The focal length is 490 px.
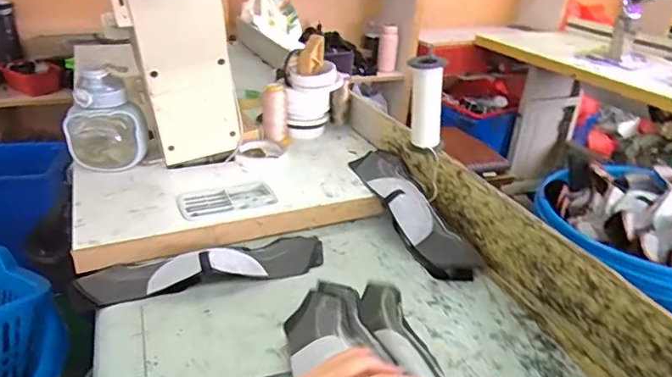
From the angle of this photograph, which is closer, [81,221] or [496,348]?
[496,348]

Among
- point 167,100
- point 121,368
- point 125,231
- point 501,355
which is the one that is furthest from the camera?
point 167,100

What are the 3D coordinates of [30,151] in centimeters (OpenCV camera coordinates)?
(-92.0, -11.2, 146.2)

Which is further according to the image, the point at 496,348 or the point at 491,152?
the point at 491,152

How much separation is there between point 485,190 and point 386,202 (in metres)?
0.148

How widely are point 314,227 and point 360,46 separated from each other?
152.2 cm

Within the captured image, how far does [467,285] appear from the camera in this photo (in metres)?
0.681

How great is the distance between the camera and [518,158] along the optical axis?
2211 millimetres

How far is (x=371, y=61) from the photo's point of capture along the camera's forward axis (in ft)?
6.966

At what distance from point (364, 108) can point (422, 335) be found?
539 millimetres

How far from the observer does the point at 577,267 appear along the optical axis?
569mm

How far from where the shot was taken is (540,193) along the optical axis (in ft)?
3.994

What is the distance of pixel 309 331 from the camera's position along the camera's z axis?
0.538 metres

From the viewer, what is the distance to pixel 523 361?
1.876ft

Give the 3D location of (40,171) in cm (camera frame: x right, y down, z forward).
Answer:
(-83.9, -4.8, 138.1)

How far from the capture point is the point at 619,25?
1.668 meters

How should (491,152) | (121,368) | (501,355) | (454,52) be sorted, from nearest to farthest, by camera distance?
(121,368) < (501,355) < (491,152) < (454,52)

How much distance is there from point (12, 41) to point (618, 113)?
2.658 metres

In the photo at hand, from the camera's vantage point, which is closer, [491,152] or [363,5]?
[491,152]

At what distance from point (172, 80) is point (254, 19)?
0.975 meters

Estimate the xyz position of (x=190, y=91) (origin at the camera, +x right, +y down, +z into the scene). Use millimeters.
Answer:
(-228, -152, 765)

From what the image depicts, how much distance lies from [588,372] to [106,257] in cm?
59.8

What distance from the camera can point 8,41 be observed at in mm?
1594
